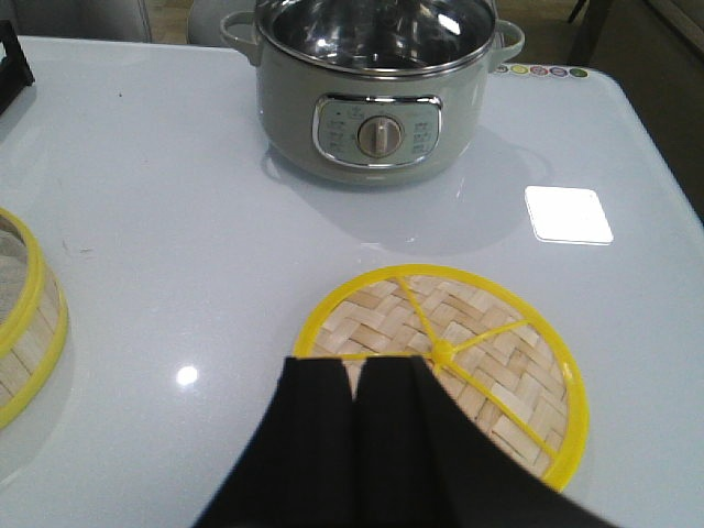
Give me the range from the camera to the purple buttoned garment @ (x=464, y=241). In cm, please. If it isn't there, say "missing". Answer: missing
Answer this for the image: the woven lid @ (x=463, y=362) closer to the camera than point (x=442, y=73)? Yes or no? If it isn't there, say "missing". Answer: Yes.
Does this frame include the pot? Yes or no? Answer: Yes.
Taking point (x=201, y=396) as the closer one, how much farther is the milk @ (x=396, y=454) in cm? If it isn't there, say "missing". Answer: missing
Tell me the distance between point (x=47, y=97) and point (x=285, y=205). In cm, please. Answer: Close to 35.6 centimetres.
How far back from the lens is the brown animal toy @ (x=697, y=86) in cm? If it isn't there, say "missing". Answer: missing
